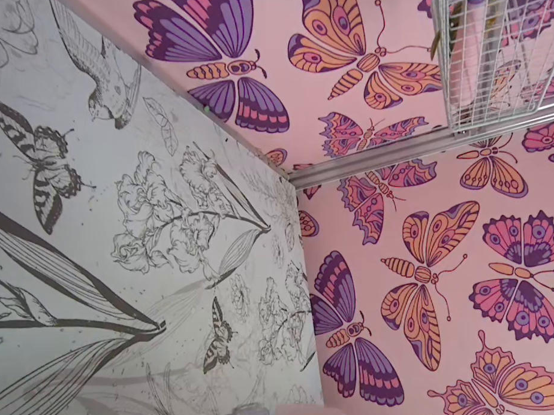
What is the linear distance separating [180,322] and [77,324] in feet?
0.419

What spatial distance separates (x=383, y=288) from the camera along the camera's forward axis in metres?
0.833

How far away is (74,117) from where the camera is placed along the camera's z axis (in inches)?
15.24

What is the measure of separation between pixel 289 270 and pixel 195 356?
33.5 centimetres

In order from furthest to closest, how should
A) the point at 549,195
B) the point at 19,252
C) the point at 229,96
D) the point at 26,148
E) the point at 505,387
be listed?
1. the point at 549,195
2. the point at 505,387
3. the point at 229,96
4. the point at 26,148
5. the point at 19,252

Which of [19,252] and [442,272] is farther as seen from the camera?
[442,272]

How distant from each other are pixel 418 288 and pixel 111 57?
65.2cm

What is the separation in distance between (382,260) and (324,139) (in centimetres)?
26.8

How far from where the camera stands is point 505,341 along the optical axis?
0.711m

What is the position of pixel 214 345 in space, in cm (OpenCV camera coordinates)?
(-7.4, 15.8, 48.9)

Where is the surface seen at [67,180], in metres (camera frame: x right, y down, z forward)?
(-0.172, -0.019, 0.363)

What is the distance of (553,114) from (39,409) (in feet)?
2.955

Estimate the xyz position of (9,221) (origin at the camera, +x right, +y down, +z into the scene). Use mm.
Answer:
(-186, 12, 309)

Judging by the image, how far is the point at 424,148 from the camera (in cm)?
84.9

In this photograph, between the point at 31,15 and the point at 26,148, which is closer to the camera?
the point at 26,148

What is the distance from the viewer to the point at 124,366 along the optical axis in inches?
14.31

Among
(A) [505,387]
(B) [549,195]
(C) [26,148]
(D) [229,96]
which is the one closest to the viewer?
(C) [26,148]

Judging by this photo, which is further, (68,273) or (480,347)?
(480,347)

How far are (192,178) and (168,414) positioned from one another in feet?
0.872

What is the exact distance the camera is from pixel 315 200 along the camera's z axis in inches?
37.30

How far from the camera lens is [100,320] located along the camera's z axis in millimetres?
355

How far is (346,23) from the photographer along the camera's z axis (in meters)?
0.534

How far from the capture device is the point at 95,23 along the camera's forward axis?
1.503 feet
